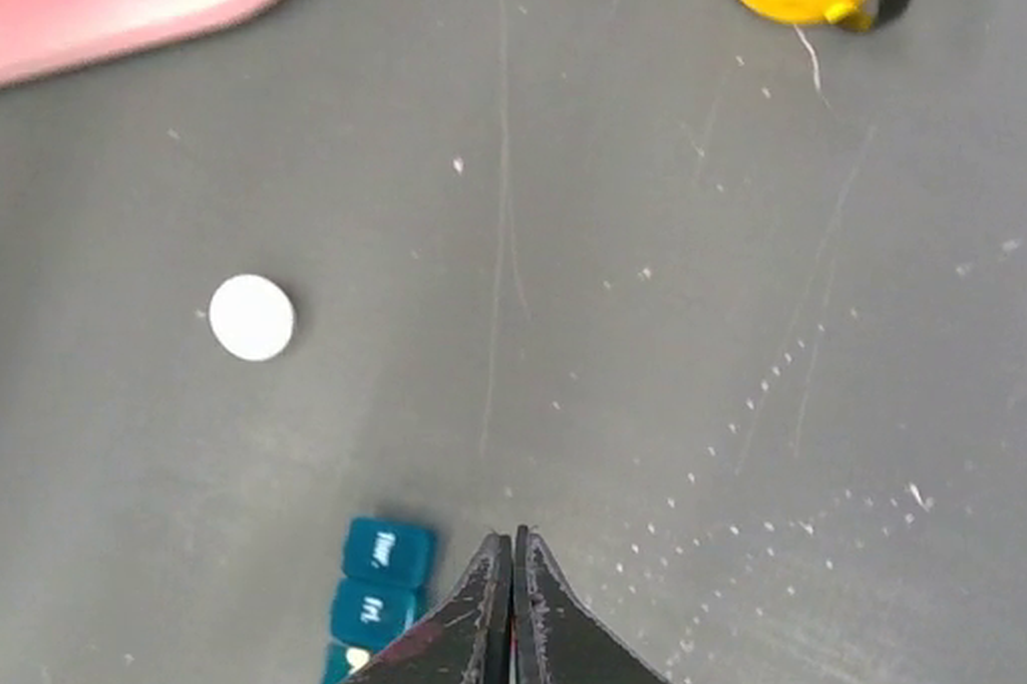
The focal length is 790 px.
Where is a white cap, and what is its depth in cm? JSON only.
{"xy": [249, 311], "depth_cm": 41.7}
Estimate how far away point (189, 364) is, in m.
0.422
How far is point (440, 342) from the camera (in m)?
0.398
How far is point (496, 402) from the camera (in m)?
0.390
